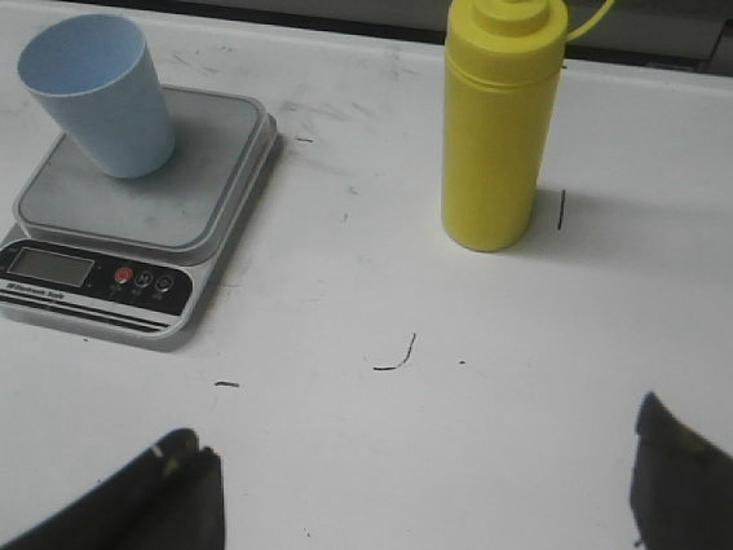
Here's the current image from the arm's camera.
lateral and vertical TCP move to the cup at [87, 70] - 21.4 cm to the left; 6.1 cm up
fingertips to the bottle at [504, 44] along approach axis - 23.2 cm
remaining stroke from the jaw tips to the scale at [107, 258] - 30.6 cm
fingertip plane to the cup at [87, 70] - 34.0 cm
L/R offset from the jaws to the scale at [107, 258] - 20.5 cm to the left
shift to point the jaws at the bottle at [504, 44] - 4.1 cm to the right; 7.6 cm up
